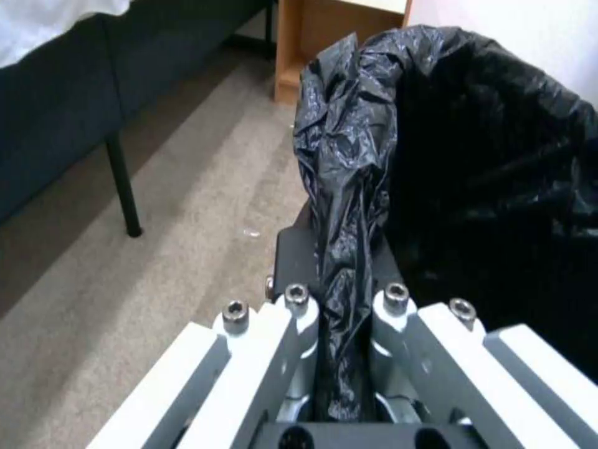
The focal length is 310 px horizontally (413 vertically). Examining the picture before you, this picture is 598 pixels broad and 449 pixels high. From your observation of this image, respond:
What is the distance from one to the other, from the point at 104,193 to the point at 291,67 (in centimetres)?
71.2

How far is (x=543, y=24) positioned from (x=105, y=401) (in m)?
1.439

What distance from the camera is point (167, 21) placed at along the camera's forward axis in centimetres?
57.4

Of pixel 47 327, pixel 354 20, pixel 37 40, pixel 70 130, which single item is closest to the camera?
pixel 37 40

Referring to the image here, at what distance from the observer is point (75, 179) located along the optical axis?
71.1 cm

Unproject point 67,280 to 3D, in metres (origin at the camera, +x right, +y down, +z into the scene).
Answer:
(-0.414, 0.077, 0.543)

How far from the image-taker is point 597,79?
1077 mm

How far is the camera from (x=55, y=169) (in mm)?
402

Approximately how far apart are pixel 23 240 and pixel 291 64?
2.918 ft

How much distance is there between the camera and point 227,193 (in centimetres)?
74.2

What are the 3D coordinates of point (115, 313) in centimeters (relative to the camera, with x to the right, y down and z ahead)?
(-30.9, 11.4, 51.4)

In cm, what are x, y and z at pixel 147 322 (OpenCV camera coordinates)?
(-25.3, 12.4, 51.0)

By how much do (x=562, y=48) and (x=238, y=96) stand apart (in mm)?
1142

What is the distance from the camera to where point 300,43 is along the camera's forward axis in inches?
48.90

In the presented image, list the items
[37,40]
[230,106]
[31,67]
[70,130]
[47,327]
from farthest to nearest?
[230,106] → [47,327] → [70,130] → [31,67] → [37,40]

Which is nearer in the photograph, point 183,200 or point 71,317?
point 71,317

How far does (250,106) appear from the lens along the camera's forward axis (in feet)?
3.408

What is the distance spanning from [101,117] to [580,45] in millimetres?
1434

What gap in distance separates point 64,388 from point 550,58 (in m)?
1.509

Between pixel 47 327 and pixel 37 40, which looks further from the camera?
pixel 47 327

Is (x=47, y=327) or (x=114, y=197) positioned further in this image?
(x=114, y=197)

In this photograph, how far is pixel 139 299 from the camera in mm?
535

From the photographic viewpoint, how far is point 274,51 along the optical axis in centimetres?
135.5
